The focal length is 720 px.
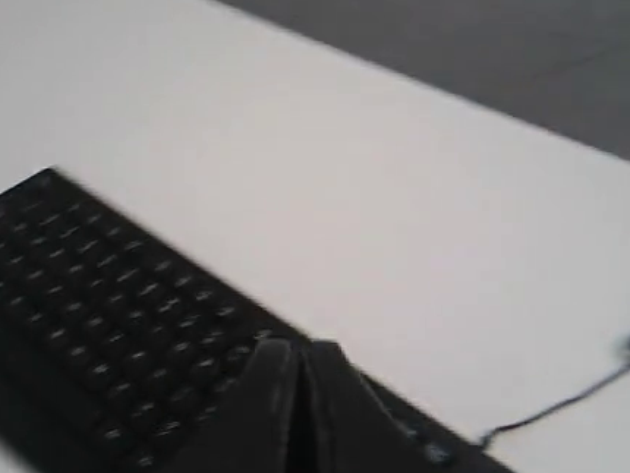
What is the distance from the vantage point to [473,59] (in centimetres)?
108.8

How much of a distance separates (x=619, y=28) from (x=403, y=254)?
633 millimetres

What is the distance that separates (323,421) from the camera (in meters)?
0.09

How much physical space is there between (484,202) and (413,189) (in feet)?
0.18

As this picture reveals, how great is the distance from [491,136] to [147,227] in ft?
1.03

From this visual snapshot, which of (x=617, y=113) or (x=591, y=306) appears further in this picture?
(x=617, y=113)

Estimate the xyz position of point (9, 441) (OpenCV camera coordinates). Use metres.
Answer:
(-0.158, 0.106, 0.372)

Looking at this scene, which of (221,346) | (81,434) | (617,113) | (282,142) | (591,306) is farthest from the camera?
(617,113)

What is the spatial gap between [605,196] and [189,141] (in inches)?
13.40

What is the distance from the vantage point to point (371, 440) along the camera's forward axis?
84 mm

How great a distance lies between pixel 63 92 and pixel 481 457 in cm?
45.5

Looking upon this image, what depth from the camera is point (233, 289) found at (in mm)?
448

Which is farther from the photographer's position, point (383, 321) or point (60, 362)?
point (383, 321)

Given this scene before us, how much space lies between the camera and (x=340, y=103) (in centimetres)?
65.8

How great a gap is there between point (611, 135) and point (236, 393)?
42.13 inches

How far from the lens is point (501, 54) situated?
1067mm

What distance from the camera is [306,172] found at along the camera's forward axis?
579mm

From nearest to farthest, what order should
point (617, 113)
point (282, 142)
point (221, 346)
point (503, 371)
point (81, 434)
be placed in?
point (81, 434) < point (221, 346) < point (503, 371) < point (282, 142) < point (617, 113)

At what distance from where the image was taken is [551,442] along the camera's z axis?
1.387 ft

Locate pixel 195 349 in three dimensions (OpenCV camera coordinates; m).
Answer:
(-0.069, 0.065, 0.413)

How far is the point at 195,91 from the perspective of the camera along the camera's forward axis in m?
0.65

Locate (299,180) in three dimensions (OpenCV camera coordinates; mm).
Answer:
(-12, -44, 570)
